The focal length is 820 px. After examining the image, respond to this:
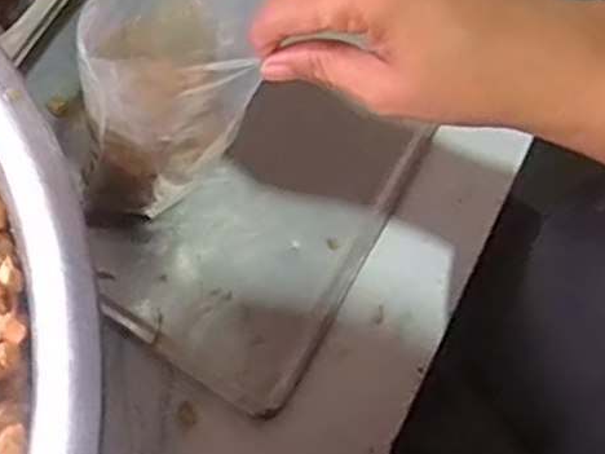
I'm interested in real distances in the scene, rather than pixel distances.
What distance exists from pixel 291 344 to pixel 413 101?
26.6 centimetres

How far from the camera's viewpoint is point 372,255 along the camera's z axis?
0.581m

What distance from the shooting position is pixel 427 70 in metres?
0.313

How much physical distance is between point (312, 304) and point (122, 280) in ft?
0.413

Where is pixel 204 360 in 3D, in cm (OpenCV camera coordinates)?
(-6.4, 8.4, 53.8)

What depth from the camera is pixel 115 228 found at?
0.548 meters

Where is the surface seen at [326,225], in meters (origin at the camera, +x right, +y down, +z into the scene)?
(0.014, -0.002, 0.581)

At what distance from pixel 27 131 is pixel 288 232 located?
0.227 metres

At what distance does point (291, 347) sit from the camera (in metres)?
0.553

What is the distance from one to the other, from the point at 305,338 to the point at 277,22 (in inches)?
11.03

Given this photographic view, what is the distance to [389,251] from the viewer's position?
58.3cm

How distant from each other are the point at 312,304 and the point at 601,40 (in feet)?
0.966

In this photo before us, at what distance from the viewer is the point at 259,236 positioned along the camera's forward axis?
573 millimetres

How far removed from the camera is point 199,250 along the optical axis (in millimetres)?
561

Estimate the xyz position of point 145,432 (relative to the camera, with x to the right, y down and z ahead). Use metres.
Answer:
(-0.099, 0.127, 0.523)

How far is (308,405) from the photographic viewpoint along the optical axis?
0.544 metres

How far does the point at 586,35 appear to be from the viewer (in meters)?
0.310
